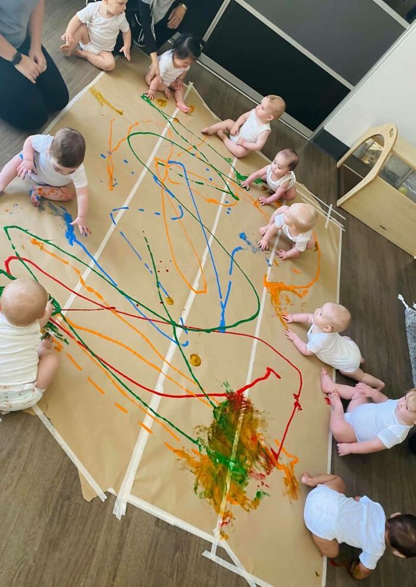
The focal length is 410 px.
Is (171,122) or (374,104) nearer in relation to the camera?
(171,122)

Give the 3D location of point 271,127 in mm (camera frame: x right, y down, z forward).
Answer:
(411, -1072, 2643)

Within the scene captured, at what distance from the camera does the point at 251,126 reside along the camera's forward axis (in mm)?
2121

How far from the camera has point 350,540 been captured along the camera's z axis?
123 centimetres

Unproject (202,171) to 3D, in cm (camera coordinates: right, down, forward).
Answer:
(-3, -58, 194)

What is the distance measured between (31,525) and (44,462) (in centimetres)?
14

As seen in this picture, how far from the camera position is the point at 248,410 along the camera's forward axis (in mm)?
1382

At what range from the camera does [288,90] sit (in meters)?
2.66

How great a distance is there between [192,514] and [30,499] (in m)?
0.43

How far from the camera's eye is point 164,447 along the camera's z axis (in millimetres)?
1182

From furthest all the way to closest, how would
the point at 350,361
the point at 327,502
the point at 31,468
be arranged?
the point at 350,361 > the point at 327,502 > the point at 31,468

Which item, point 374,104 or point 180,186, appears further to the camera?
point 374,104

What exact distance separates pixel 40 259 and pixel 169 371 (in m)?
0.54

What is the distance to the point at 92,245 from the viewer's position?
1.42 meters

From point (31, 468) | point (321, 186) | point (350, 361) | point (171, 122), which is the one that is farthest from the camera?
point (321, 186)

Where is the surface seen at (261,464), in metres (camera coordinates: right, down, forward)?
(0.17, 0.54, 1.30)

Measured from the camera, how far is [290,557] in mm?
1215

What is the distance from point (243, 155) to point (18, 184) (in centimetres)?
120

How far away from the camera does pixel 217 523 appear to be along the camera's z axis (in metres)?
1.15

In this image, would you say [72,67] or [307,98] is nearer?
[72,67]

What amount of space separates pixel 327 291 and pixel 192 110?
1.19 m

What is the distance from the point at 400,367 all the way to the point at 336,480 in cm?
77

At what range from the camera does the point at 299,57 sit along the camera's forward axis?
2.52 m
